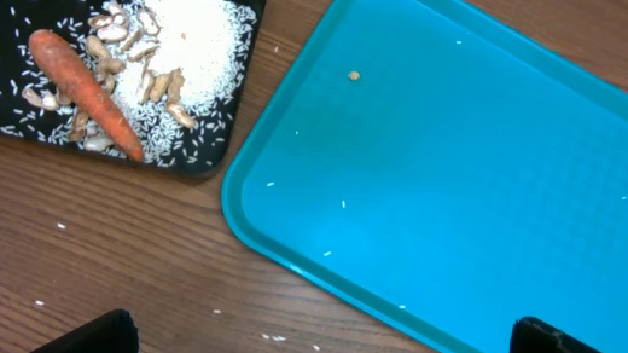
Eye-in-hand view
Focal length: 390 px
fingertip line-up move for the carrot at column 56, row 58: 20 cm to the left, 4 cm up
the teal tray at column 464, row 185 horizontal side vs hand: Right
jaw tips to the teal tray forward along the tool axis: 25 cm
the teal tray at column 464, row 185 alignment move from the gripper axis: 12 cm to the right, 8 cm down
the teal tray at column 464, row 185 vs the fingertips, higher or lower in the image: Higher
